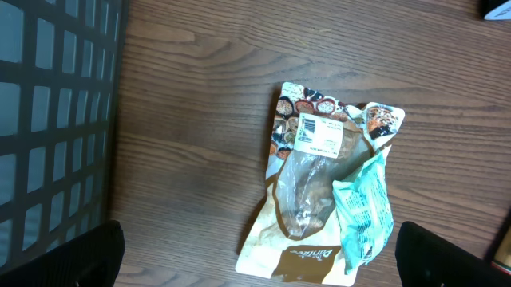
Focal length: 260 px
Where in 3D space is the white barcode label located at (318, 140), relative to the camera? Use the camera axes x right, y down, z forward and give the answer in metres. (0.065, -0.004, 0.275)
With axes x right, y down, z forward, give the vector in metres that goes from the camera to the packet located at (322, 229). (0.074, 0.097, 0.293)
